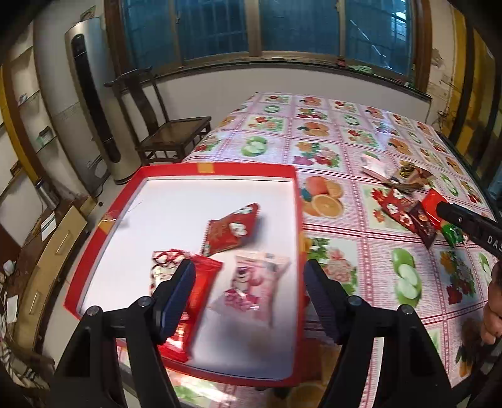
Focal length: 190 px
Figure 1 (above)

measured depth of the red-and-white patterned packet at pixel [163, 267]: 16.2 cm
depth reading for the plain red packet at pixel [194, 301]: 15.9 cm
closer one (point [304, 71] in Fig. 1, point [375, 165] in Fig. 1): Point [375, 165] in Fig. 1
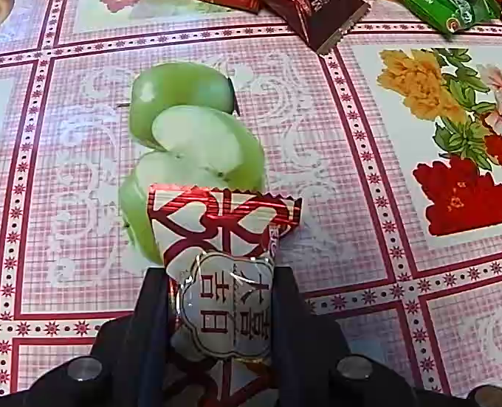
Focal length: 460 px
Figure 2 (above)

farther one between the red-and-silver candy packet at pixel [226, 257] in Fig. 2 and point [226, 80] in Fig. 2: Point [226, 80] in Fig. 2
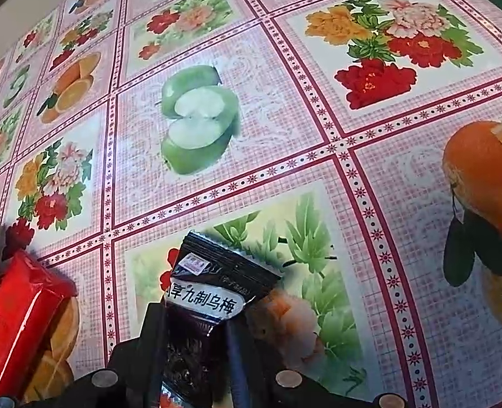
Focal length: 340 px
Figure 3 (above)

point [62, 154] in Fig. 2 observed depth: 15.4 cm
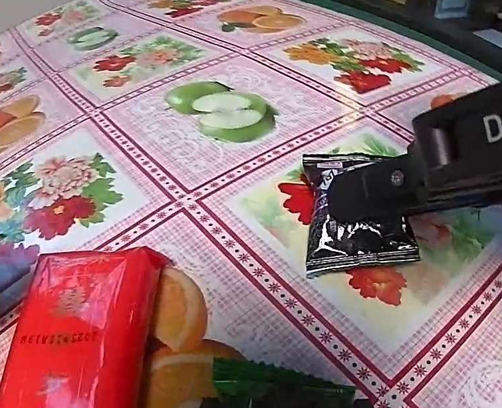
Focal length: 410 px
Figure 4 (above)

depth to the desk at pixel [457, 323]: 13.6 cm
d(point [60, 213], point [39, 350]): 8.7 cm
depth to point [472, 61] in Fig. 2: 19.0 cm
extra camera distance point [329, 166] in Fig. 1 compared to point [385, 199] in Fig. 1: 7.9 cm
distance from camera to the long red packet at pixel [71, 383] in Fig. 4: 11.2 cm
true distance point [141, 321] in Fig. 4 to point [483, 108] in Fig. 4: 12.2 cm
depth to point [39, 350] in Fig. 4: 12.1 cm
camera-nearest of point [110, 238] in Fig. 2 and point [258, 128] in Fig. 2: Point [110, 238] in Fig. 2
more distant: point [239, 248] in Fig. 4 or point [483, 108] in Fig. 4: Point [239, 248] in Fig. 4
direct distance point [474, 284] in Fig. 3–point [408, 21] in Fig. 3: 14.5 cm
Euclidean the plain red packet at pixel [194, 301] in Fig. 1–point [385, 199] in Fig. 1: 29.4 cm
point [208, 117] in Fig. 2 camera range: 16.4 cm
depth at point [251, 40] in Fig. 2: 18.8 cm
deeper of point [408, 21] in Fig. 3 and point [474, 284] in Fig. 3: Point [408, 21] in Fig. 3
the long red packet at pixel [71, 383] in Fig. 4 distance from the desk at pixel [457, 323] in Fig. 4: 14.0 cm
